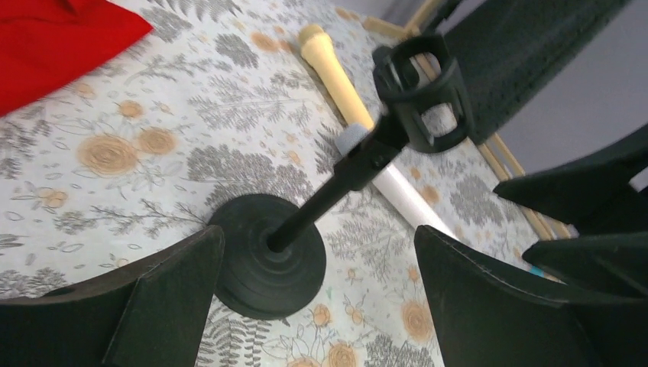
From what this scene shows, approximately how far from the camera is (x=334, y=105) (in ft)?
1.57

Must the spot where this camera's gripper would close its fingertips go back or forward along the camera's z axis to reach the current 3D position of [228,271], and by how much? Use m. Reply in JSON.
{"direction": "forward", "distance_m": 0.096}

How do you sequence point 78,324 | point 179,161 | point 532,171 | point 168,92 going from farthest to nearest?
point 532,171, point 168,92, point 179,161, point 78,324

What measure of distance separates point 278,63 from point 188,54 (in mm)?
127

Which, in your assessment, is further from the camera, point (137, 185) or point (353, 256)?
point (353, 256)

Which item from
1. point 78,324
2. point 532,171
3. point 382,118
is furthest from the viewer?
point 532,171

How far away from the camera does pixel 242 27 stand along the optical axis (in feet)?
1.51

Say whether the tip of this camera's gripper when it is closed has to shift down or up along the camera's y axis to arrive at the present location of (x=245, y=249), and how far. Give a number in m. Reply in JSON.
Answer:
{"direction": "down", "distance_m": 0.030}

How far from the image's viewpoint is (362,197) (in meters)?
0.40

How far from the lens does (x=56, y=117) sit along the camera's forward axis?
0.26 m

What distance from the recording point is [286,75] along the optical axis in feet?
1.50

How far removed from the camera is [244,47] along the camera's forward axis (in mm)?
437

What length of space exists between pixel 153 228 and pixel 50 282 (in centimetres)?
6.8

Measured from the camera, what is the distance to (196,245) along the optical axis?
117 mm

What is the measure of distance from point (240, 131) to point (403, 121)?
0.24 m

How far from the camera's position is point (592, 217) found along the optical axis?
250 mm

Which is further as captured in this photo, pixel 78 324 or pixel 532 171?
pixel 532 171

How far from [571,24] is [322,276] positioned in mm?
448

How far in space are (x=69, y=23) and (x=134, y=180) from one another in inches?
6.47

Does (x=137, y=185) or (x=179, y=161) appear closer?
(x=137, y=185)

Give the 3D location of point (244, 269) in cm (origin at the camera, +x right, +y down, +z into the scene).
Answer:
(-6.2, 6.3, 25.1)

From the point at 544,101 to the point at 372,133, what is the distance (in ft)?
2.23

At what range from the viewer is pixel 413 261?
387 millimetres

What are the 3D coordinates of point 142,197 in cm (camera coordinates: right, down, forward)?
(-14.5, 0.8, 25.8)

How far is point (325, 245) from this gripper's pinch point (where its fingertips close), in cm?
18.6

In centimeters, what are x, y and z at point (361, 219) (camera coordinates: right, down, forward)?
(4.1, 3.7, 37.9)

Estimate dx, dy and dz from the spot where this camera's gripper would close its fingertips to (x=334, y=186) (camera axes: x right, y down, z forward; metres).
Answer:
(0.008, -0.019, 0.055)
